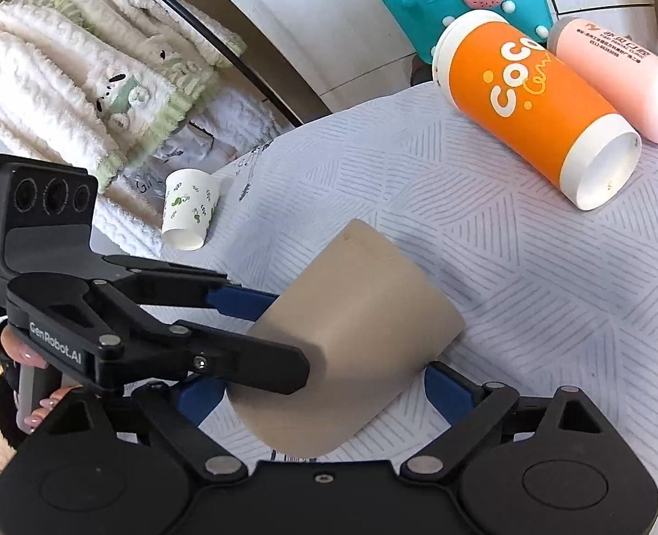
[request] Can you tell how far the orange cup is from the camera? Roughly is fine.
[reply] 14 centimetres
[request] Give the pixel coordinates of a small leaf-print cup.
[reply] (188, 214)
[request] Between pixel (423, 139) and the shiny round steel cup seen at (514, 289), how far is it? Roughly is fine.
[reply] I can't spot any shiny round steel cup.
